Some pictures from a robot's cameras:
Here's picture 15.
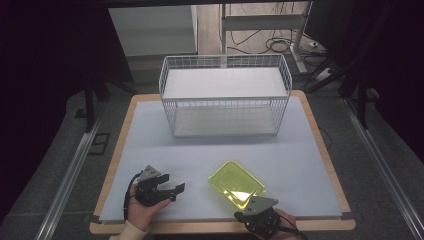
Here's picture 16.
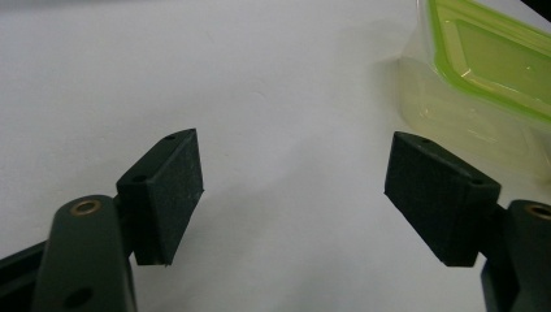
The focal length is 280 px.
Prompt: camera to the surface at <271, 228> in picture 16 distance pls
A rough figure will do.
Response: About 13cm.

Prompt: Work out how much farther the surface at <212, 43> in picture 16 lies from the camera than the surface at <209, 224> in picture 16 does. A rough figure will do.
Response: About 6cm.

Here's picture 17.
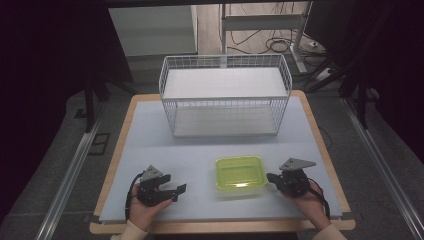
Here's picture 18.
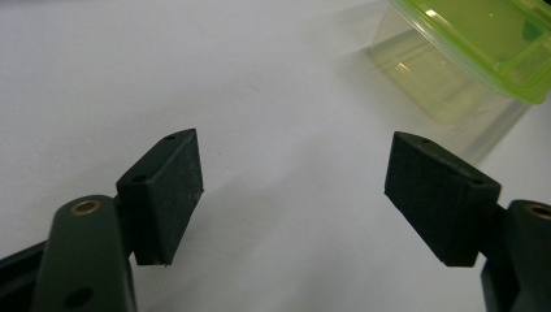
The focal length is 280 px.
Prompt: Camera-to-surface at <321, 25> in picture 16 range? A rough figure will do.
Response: About 23cm.

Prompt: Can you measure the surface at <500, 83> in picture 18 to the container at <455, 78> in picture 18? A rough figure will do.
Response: About 3cm.

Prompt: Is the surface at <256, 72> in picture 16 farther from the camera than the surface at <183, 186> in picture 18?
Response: Yes.

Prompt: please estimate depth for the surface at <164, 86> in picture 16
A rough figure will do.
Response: About 15cm.

